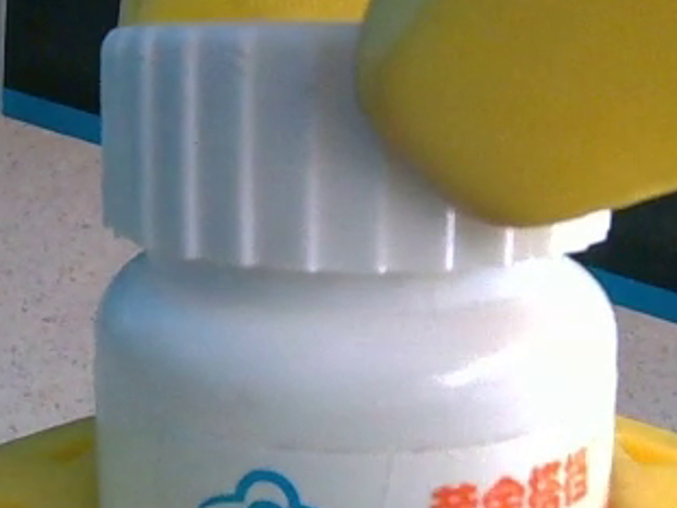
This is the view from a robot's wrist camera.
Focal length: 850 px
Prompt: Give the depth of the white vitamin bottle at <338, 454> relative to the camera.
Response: Approx. 6 cm.

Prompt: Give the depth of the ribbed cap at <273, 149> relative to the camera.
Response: Approx. 5 cm.

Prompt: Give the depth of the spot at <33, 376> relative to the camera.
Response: Approx. 46 cm.

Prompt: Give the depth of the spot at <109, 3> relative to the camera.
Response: Approx. 69 cm.

